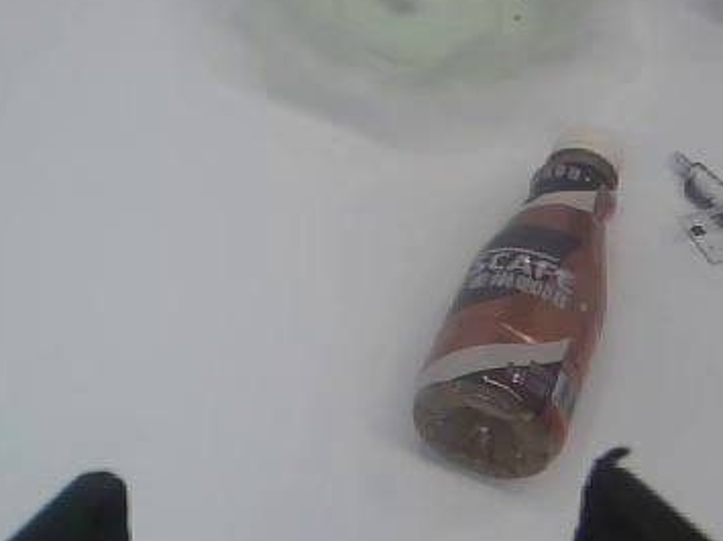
The picture puts the spot at (x=271, y=444) at a depth of 397 mm.
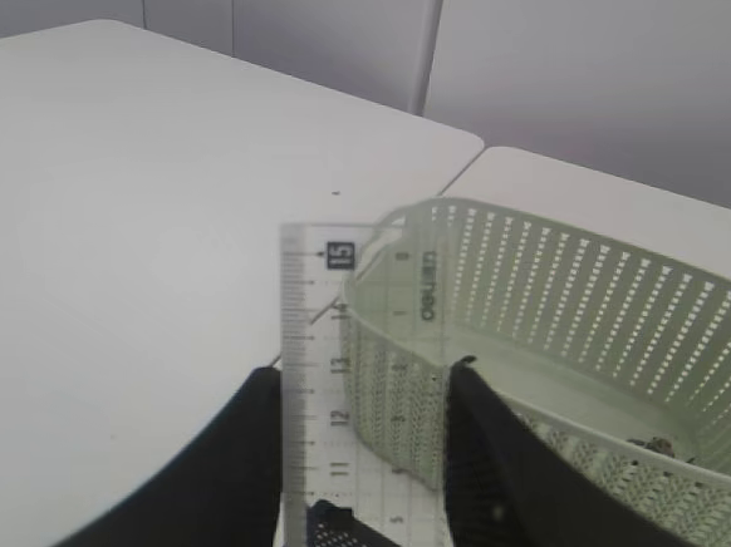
The picture puts the spot at (x=521, y=176) at a depth of 617 mm.
